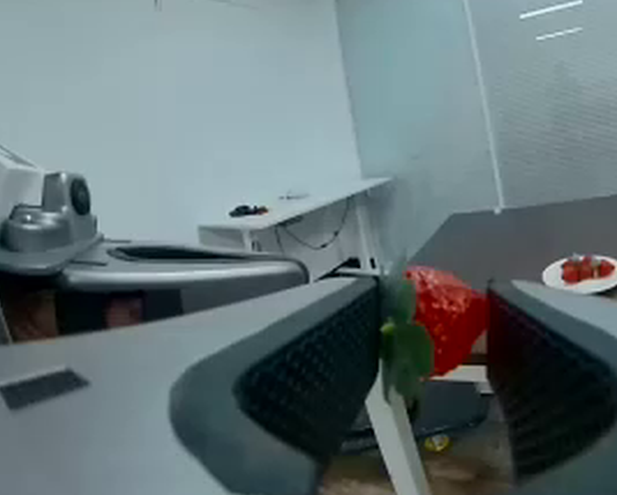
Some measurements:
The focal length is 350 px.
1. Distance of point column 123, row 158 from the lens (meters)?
about 1.860 meters
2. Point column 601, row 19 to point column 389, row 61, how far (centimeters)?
about 153.5 centimeters
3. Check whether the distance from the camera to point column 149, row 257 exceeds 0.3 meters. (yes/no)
no
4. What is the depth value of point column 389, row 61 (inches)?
about 89.6 inches
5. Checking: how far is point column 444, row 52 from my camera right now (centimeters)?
about 195.2 centimeters
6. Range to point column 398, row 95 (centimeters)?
about 232.3 centimeters
